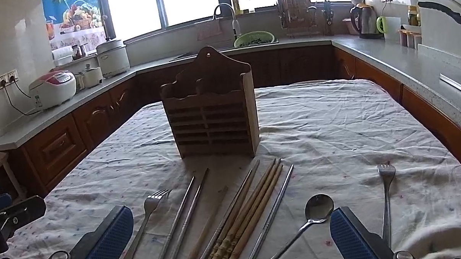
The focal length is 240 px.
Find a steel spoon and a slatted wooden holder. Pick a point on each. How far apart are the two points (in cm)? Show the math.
Steel spoon: at (318, 208), depth ≈ 24.6 cm
Slatted wooden holder: at (210, 101), depth ≈ 36.8 cm
Difference across the image ≈ 19.0 cm
Depth difference = 36.8 - 24.6 = 12.2 cm
Total distance = sqrt(difference across the image^2 + depth difference^2) = sqrt(19.0^2 + 12.2^2) = 22.6 cm
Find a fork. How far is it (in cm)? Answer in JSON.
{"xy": [152, 200], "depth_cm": 32.5}
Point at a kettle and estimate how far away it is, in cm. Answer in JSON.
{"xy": [363, 18], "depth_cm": 124.5}
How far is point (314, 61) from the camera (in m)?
1.400
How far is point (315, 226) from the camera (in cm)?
23.9
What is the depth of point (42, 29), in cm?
124.8
